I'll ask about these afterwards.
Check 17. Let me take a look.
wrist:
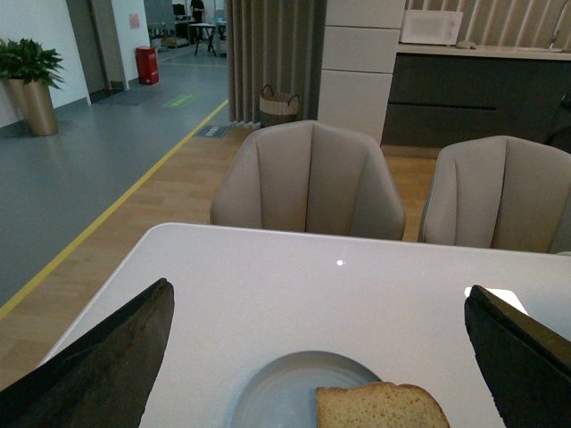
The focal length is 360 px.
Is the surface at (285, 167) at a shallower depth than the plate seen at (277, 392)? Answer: No
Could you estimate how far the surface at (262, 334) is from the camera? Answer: 54.2 cm
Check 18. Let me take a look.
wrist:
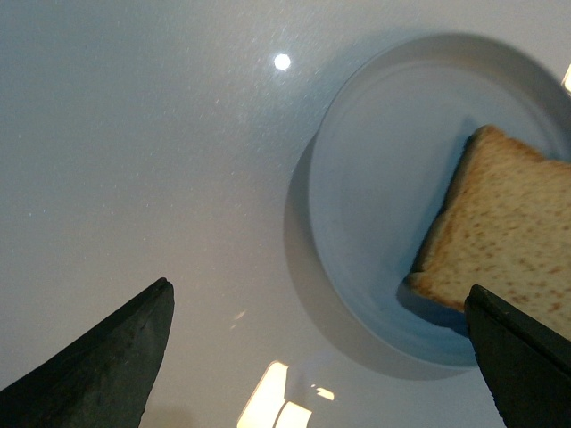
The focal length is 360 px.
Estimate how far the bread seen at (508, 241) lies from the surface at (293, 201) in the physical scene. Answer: 12.4 cm
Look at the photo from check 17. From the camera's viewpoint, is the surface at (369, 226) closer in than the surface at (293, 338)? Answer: No
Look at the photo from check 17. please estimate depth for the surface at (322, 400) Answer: 40.7 cm
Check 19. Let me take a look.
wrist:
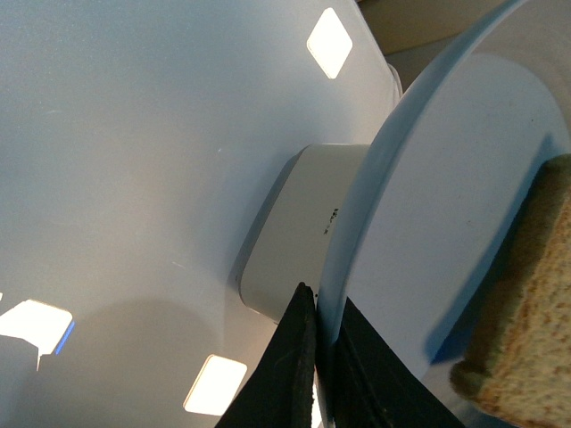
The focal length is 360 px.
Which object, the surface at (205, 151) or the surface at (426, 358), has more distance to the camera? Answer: The surface at (205, 151)
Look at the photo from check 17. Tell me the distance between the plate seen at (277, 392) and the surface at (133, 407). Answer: 40.1 cm
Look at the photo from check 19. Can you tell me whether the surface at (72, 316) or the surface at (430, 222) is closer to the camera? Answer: The surface at (430, 222)
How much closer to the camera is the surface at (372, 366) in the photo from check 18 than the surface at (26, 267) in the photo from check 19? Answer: 8.8 cm
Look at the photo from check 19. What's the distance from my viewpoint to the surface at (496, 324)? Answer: 15.0 cm
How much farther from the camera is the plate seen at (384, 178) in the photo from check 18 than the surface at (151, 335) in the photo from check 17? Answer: 13.8 cm
